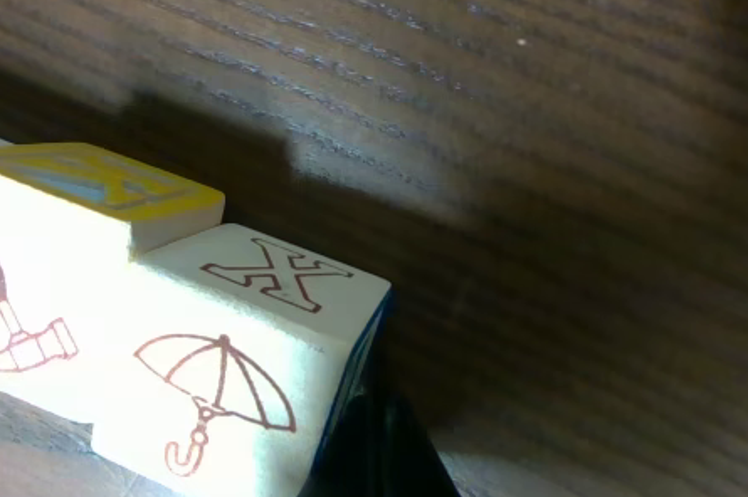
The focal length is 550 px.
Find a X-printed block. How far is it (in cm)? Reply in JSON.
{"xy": [236, 363], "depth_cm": 6.9}
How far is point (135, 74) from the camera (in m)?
0.09
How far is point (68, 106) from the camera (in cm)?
9.6
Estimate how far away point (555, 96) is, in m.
0.08
